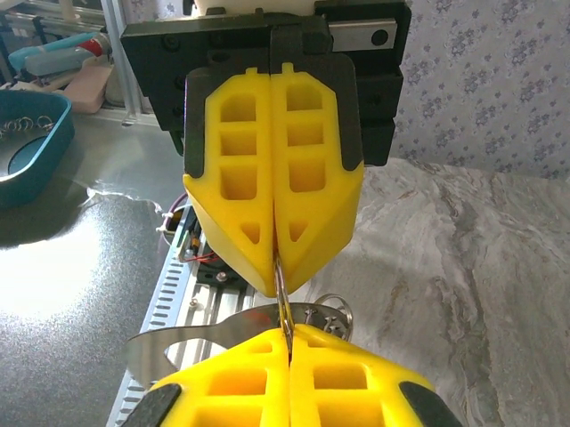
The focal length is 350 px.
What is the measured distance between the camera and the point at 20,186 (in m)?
0.493

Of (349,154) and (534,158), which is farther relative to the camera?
(534,158)

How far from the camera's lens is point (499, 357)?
17.65 inches

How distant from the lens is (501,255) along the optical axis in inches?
22.63

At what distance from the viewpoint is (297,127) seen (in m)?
0.100

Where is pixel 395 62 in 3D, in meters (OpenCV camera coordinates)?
(0.043, -0.060, 0.137)

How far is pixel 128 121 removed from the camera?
0.707m

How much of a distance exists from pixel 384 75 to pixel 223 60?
64 millimetres

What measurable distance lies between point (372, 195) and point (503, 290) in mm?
257

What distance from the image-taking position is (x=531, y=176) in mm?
749

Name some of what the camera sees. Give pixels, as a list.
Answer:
- keyring [331, 307]
- flat silvery key [149, 348]

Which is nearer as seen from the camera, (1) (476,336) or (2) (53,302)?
(2) (53,302)

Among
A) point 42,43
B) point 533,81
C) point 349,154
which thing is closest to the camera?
point 349,154

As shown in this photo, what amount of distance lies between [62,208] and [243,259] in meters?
0.549

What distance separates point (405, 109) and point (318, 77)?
67.7 cm

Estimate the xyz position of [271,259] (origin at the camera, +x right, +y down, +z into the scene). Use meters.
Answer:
(-0.004, 0.012, 0.090)

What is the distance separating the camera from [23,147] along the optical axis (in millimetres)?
610

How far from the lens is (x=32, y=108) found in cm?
63.9
